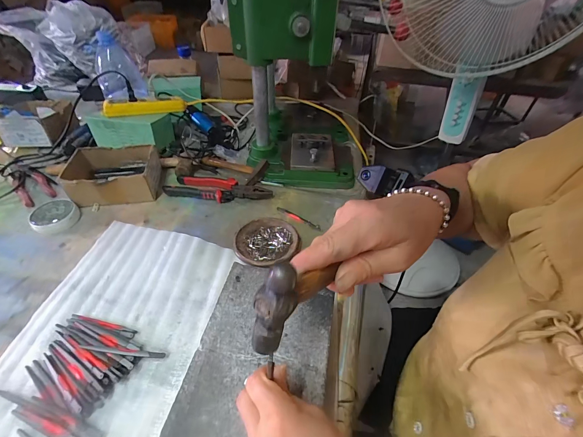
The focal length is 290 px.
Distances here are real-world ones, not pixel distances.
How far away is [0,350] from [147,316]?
18.8 cm

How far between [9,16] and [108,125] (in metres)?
0.753

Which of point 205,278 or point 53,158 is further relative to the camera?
point 53,158

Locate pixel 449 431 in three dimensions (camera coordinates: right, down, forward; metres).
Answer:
(0.146, 0.197, 0.269)

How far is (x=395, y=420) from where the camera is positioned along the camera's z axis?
351 millimetres

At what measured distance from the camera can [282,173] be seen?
0.663 meters

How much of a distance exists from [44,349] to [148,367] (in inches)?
5.64

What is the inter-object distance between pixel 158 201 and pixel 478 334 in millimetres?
589

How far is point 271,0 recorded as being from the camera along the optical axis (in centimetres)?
52.8

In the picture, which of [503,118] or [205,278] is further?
[503,118]

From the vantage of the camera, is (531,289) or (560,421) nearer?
(560,421)

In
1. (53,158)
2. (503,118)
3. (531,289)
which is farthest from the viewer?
(503,118)

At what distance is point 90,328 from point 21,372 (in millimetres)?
84

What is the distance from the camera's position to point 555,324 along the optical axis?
19.5 centimetres

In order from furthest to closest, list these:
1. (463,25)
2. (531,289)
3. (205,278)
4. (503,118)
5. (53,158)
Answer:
1. (503,118)
2. (53,158)
3. (463,25)
4. (205,278)
5. (531,289)

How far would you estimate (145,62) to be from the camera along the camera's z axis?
1096 millimetres

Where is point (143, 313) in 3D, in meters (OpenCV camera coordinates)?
(-0.218, 0.139, 0.427)

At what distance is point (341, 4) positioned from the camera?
707 mm

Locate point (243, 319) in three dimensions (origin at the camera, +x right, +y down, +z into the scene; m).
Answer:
(-0.060, 0.126, 0.364)

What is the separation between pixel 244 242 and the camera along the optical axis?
51.7 cm

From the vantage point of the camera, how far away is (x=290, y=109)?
2.864 ft

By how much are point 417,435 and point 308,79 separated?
97.7 centimetres

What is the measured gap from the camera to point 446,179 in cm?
36.8
